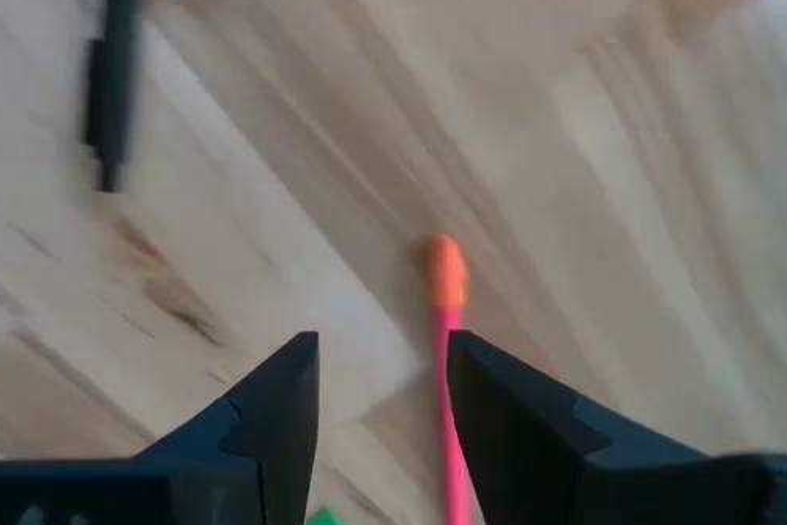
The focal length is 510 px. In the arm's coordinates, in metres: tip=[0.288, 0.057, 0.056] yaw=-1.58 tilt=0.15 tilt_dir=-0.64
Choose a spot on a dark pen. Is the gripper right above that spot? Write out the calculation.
Dark pen: pixel (117, 82)
Where the gripper would land: (356, 273)
Error right in the image ≈ -0.071 m
Error up in the image ≈ 0.060 m
Image right, in the arm's axes = (cos(yaw), sin(yaw)) = (cos(-1.58), sin(-1.58)) = (-0.009, -1.000)
Image up, in the arm's axes = (-sin(yaw), cos(yaw)) = (1.000, -0.009)
Move = error right · image right + error up · image up = -0.071 · (-0.009, -1.000) + 0.060 · (1.000, -0.009) = (0.061, 0.070) m
Goal = tip + move = (0.288, 0.057) + (0.061, 0.070) = (0.349, 0.127) m
Length of the move = √(0.061² + 0.070²) = 0.093 m
Lined up (within 0.02 m)? 0.093 ≥ 0.02, so no
